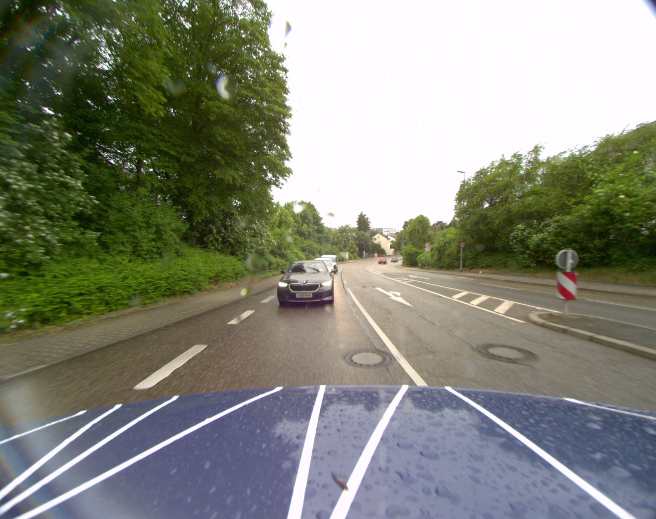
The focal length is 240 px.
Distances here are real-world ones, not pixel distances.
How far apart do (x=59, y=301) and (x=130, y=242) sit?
3.05m

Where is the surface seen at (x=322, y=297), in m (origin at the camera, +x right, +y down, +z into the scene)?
(-0.19, 1.19, 7.64)

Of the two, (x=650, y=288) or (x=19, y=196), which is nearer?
(x=19, y=196)

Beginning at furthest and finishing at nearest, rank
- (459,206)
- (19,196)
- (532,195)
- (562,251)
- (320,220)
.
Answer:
(320,220) → (459,206) → (532,195) → (562,251) → (19,196)

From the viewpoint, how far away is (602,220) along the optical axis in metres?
12.3

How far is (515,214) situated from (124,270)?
22.9m

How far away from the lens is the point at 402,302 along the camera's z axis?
30.5 ft

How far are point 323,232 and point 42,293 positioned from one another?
63.0 m

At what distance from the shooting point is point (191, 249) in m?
13.4

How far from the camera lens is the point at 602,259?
13.3 metres

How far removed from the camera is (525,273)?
17859 millimetres

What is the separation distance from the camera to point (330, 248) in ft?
201

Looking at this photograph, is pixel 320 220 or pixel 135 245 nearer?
pixel 135 245

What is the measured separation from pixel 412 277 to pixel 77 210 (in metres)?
20.2

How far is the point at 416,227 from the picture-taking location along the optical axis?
168ft

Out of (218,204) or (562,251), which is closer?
(218,204)

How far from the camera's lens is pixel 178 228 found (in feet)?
33.9

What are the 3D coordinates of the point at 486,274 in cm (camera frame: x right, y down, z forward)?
(1400, 133, 2197)

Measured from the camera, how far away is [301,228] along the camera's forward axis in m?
49.1

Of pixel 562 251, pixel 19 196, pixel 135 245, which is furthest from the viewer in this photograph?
pixel 562 251

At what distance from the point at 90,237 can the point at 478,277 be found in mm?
23623

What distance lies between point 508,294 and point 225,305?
11.8 meters

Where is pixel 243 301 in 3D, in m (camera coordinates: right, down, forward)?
(-3.33, 1.66, 9.52)
